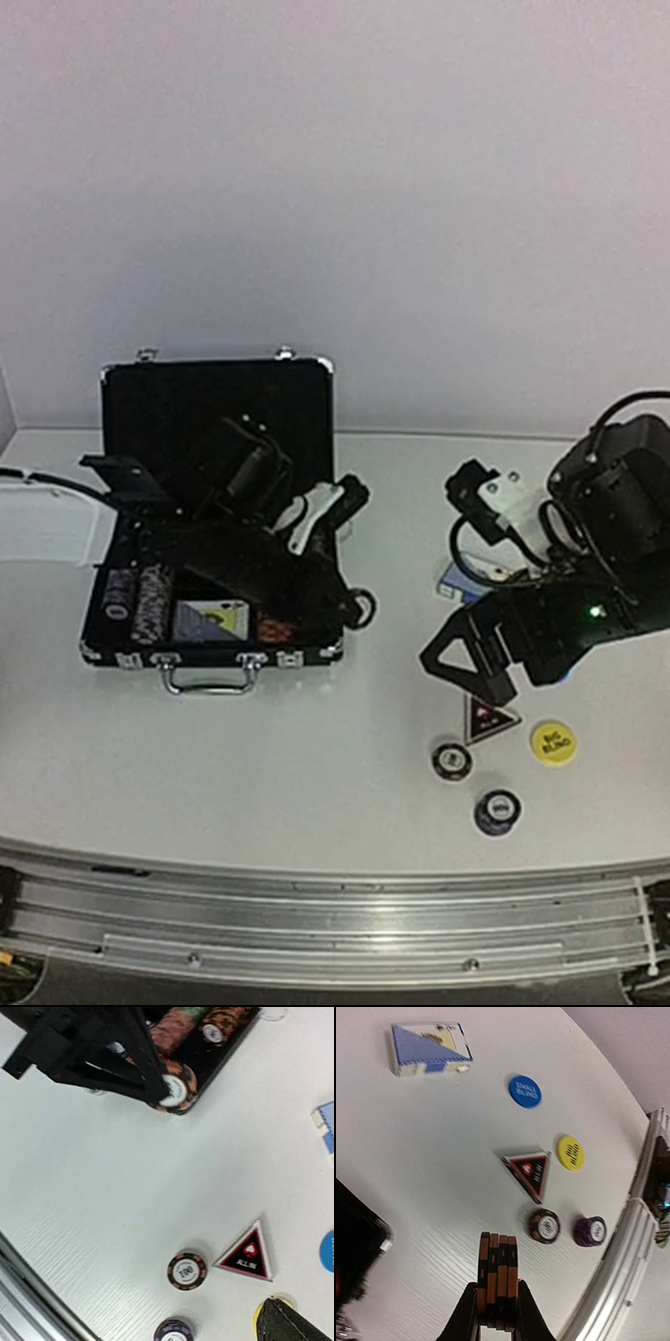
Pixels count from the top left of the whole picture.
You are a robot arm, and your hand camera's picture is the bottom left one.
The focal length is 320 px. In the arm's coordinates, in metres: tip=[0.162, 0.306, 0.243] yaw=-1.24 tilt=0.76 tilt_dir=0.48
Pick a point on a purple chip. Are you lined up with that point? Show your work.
Purple chip: at (174, 1339)
Where the gripper would land, going straight down: (154, 1276)
Offset right in the picture ≈ 0.020 m
Offset up in the picture ≈ -0.064 m
Picture right, in the arm's axes = (cos(yaw), sin(yaw)) = (cos(-1.24), sin(-1.24)) = (0.325, -0.946)
Picture up, in the arm's axes = (-sin(yaw), cos(yaw)) = (0.946, 0.325)
Move = offset right · picture right + offset up · picture up = 0.020 · (0.325, -0.946) + (-0.064) · (0.946, 0.325) = (-0.054, -0.040) m
New position = tip + move = (0.162, 0.306) + (-0.054, -0.040) = (0.108, 0.266) m
Distance to move = √((-0.054)² + (-0.040)²) = 0.067 m
Lined up (within 0.02 m)? 0.067 ≥ 0.02, so no
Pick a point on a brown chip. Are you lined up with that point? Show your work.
Brown chip: at (188, 1269)
Where the gripper would land, going straight down: (154, 1276)
Offset right in the picture ≈ 0.037 m
Offset up in the picture ≈ 0.007 m
Picture right, in the arm's axes = (cos(yaw), sin(yaw)) = (cos(-1.24), sin(-1.24)) = (0.325, -0.946)
Picture up, in the arm's axes = (-sin(yaw), cos(yaw)) = (0.946, 0.325)
Move = offset right · picture right + offset up · picture up = 0.037 · (0.325, -0.946) + 0.007 · (0.946, 0.325) = (0.019, -0.033) m
New position = tip + move = (0.162, 0.306) + (0.019, -0.033) = (0.181, 0.273) m
Distance to move = √(0.019² + (-0.033)²) = 0.038 m
Lined up (within 0.02 m)? 0.038 ≥ 0.02, so no
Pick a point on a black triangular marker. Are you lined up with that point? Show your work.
Black triangular marker: at (247, 1255)
Where the gripper would land, going straight down: (154, 1276)
Offset right in the picture ≈ 0.101 m
Offset up in the picture ≈ 0.017 m
Picture right, in the arm's axes = (cos(yaw), sin(yaw)) = (cos(-1.24), sin(-1.24)) = (0.325, -0.946)
Picture up, in the arm's axes = (-sin(yaw), cos(yaw)) = (0.946, 0.325)
Move = offset right · picture right + offset up · picture up = 0.101 · (0.325, -0.946) + 0.017 · (0.946, 0.325) = (0.049, -0.090) m
New position = tip + move = (0.162, 0.306) + (0.049, -0.090) = (0.211, 0.216) m
Distance to move = √(0.049² + (-0.090)²) = 0.102 m
Lined up (within 0.02 m)? 0.102 ≥ 0.02, so no
